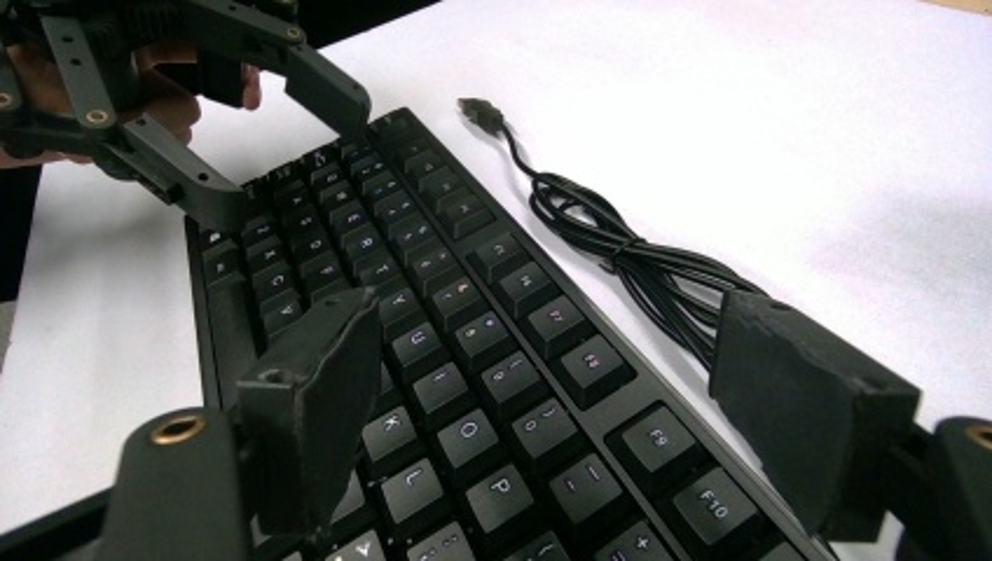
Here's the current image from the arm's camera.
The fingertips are 5.8 centimeters off the table.
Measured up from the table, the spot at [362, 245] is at 1.9 centimeters.
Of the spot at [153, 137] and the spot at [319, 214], the spot at [153, 137] is higher.
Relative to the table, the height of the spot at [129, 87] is 7.8 centimeters.
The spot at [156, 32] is 9.1 centimeters above the table.
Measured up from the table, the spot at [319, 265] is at 1.9 centimeters.
